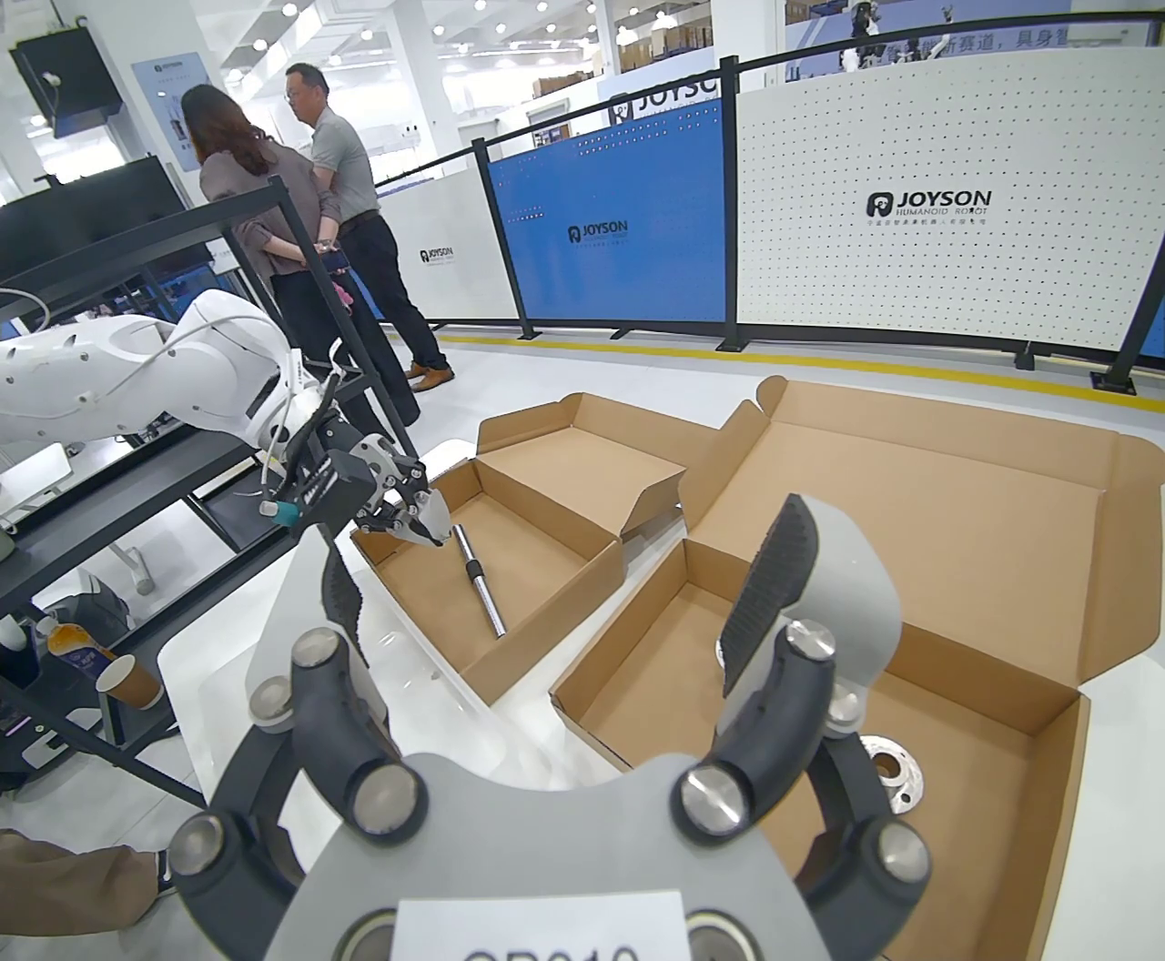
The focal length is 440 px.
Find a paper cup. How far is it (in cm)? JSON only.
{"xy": [127, 682], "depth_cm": 66.1}
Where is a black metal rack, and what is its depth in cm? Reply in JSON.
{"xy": [167, 469], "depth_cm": 69.3}
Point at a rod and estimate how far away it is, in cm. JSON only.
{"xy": [475, 571], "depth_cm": 54.4}
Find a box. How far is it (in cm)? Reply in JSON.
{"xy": [1017, 535], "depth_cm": 34.0}
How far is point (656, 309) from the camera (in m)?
2.254
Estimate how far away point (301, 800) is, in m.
0.386
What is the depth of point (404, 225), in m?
3.043
